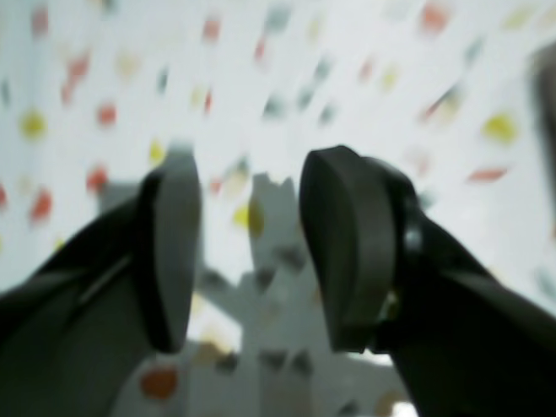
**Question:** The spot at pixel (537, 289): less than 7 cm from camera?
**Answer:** No.

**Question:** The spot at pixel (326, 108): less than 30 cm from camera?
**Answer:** Yes.

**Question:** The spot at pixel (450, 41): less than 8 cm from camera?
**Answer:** No.

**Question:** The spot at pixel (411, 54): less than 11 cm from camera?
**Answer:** No.

